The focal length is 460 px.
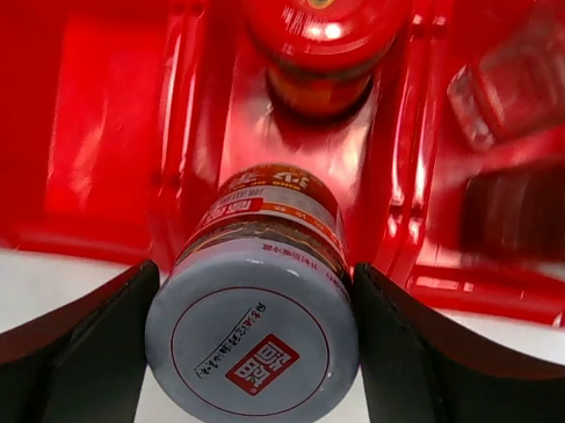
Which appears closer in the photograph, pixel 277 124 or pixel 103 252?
pixel 103 252

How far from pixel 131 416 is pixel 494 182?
0.723ft

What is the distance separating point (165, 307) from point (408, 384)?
0.202ft

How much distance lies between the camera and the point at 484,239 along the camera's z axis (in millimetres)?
262

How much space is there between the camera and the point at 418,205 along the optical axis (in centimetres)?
22.2

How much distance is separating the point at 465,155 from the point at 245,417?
0.230 meters

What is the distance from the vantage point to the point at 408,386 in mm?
87

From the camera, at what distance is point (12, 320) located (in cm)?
31.2

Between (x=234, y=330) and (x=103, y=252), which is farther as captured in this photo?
(x=103, y=252)

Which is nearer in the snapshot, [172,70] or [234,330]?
[234,330]

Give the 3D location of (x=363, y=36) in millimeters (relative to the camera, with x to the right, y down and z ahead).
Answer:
(29, -63, 164)

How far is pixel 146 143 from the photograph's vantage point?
0.305 m

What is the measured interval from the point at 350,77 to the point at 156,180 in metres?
0.110

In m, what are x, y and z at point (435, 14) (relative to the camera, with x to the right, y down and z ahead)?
(0.074, -0.095, 0.220)

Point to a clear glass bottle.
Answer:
(519, 88)

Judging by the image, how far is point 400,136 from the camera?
0.223m

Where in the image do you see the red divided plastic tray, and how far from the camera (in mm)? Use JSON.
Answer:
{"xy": [79, 88], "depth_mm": 307}

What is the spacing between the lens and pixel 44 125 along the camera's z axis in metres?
0.299

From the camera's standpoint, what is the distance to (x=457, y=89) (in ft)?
0.889
